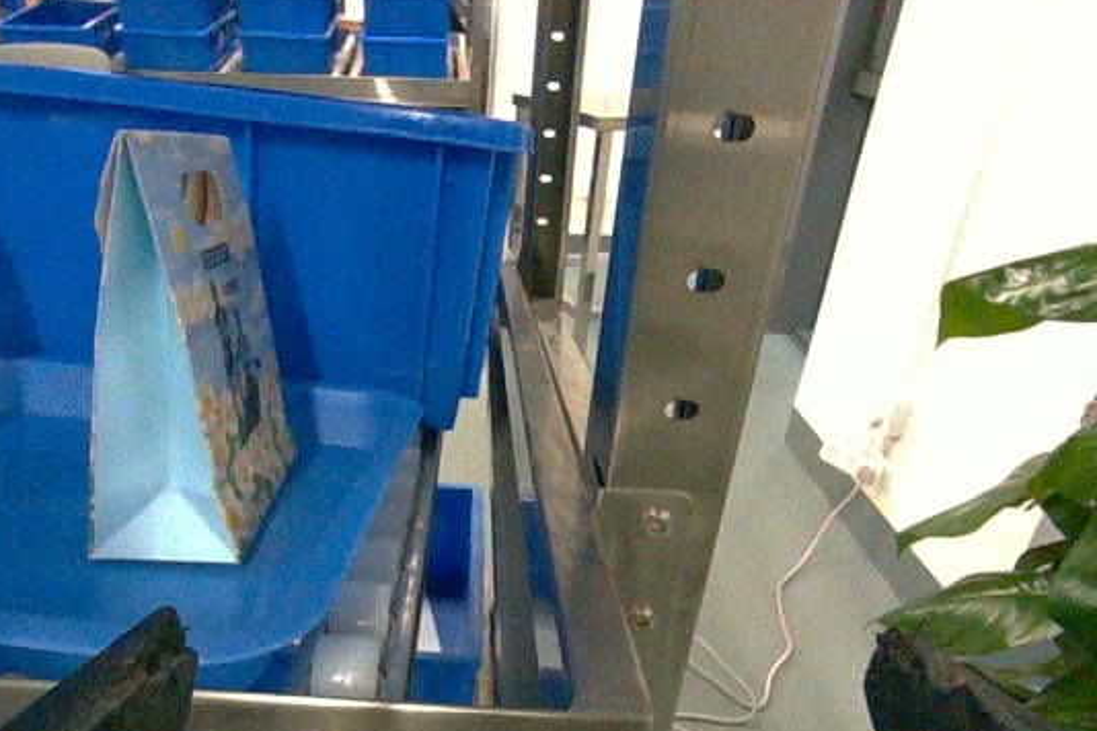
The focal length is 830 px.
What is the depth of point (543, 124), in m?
0.856
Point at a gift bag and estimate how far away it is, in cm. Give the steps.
Location: (190, 428)
Opposite edges: (190, 561), (201, 136)
Apparent size = √((201 − 190)² + (561 − 136)²) = 425 px
Physical size ≈ 16.8 cm
Depth = focal length × physical size ÷ apparent size = 830 × 16.8 ÷ 425 = 32.8 cm
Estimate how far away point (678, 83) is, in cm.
24.6
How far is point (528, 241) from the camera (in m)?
0.895
